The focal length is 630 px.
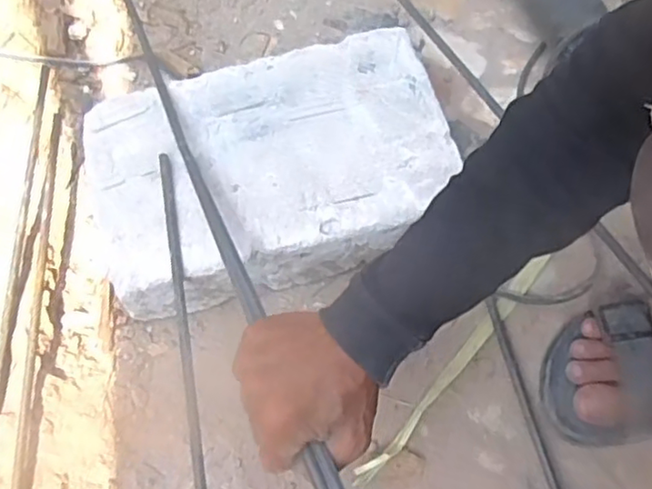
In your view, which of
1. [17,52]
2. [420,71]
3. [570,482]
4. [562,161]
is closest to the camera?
[562,161]

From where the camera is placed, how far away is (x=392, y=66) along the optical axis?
576 mm

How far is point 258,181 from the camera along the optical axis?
0.543 metres

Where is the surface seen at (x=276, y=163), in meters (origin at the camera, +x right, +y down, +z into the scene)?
(-0.043, -0.071, 0.547)

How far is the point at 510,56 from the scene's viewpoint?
693 mm

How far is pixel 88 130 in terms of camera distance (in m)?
0.579

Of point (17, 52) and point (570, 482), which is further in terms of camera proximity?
point (17, 52)

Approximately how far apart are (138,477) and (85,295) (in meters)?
0.181

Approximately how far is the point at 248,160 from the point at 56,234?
234 mm

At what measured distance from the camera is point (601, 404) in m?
0.507

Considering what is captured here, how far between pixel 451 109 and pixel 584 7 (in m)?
0.160

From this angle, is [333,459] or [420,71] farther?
[420,71]

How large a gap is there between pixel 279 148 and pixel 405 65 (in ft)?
0.455

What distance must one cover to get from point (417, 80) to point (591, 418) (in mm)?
320

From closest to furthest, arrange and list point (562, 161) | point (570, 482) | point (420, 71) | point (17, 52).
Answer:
point (562, 161), point (570, 482), point (420, 71), point (17, 52)

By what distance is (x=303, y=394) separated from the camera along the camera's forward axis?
1.221 feet

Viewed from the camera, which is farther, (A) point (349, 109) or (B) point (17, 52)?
(B) point (17, 52)

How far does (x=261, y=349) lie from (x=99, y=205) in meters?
0.247

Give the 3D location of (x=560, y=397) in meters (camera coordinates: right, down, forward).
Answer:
(0.193, 0.126, 0.526)

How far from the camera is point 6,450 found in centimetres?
51.9

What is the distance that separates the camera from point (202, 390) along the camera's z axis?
0.580 m

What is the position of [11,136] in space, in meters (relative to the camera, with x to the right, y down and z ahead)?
(-0.345, -0.118, 0.680)

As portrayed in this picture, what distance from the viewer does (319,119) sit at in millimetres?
560
